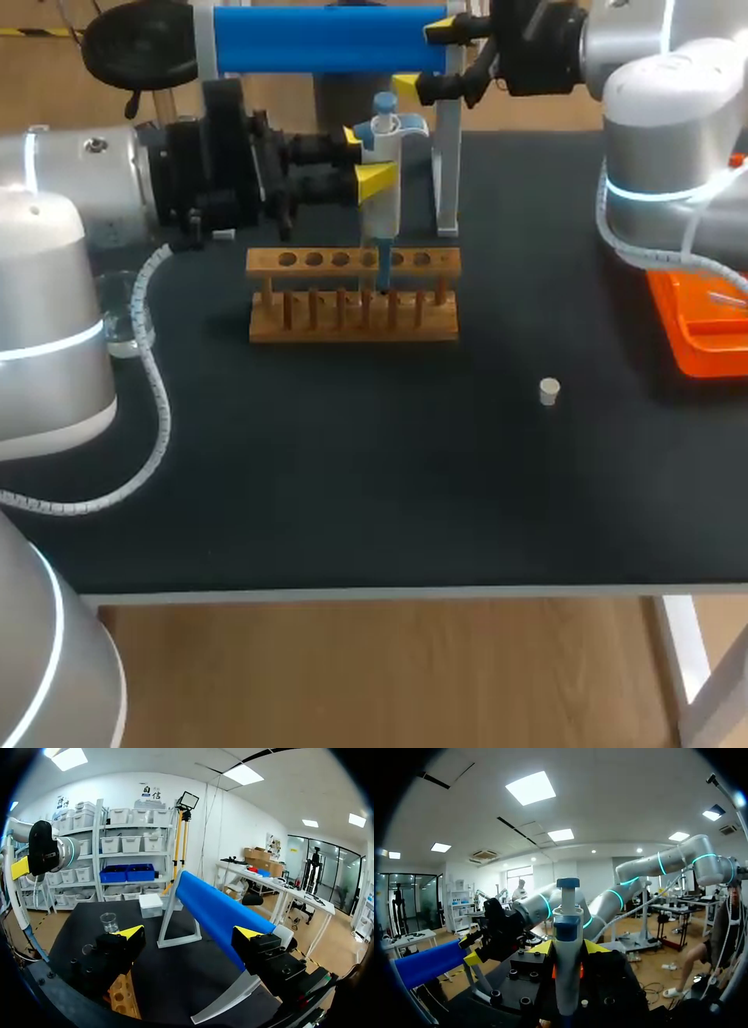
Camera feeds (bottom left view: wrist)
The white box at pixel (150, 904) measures 0.107 metres across.
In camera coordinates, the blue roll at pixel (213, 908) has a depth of 0.189 metres.
